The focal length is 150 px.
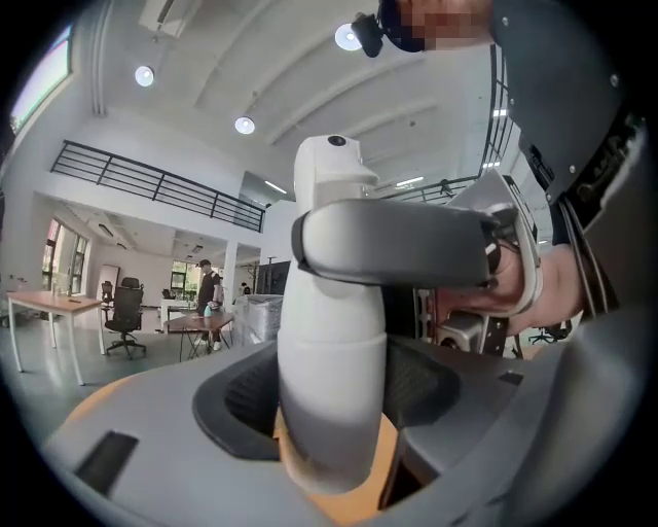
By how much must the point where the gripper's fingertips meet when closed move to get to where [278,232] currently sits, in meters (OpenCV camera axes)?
(-1.635, -0.967, 4.737)

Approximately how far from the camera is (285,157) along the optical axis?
255.30 inches

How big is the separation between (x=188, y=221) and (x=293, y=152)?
5.161m

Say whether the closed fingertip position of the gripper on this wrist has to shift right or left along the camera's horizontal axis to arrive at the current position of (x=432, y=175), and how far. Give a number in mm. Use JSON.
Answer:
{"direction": "right", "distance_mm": 5189}

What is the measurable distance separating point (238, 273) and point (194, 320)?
7.613m

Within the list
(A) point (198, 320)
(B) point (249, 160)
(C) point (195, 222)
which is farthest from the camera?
(B) point (249, 160)

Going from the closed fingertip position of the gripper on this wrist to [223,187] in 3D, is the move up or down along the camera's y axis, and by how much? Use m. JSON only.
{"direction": "up", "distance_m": 2.555}

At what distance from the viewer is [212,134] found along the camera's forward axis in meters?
3.874

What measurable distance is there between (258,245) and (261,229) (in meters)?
0.754

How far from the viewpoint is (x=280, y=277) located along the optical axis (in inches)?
146.62

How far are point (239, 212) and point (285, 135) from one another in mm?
3713

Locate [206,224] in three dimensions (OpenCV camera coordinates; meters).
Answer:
(-3.683, -1.068, 3.921)

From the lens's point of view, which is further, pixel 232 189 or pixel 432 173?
pixel 432 173

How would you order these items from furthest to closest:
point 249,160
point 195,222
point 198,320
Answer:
point 249,160, point 195,222, point 198,320

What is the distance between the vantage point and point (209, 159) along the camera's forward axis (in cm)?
401.3

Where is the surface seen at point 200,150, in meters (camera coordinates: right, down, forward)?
(-4.330, -3.729, 3.725)

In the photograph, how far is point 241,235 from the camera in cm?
482.4

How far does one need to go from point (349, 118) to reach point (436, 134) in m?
3.434

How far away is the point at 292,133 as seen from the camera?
5.133 m

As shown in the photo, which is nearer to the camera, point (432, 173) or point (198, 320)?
point (198, 320)

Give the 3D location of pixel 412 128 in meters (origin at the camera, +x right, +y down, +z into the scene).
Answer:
(3.156, -4.955, 4.343)

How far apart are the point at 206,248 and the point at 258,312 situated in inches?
245.53

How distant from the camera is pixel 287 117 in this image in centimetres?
438.1

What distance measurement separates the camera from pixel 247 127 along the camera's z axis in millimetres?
3575

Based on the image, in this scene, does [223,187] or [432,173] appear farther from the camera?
[432,173]

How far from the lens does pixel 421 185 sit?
7021mm

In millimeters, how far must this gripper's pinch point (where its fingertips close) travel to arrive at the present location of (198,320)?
2524
